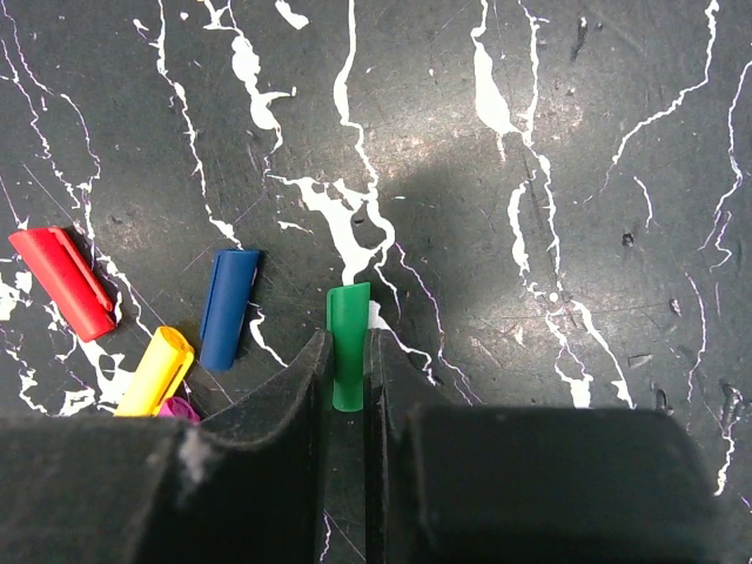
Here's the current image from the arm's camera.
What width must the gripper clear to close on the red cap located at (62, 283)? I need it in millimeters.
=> approximately 15 mm
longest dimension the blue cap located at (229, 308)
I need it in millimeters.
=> approximately 41 mm
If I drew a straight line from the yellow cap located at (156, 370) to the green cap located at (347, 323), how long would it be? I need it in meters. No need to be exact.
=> approximately 0.07 m
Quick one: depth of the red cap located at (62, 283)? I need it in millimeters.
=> approximately 150 mm
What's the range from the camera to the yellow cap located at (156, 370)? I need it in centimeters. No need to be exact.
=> approximately 15 cm
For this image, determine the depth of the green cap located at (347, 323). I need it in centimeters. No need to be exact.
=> approximately 14 cm
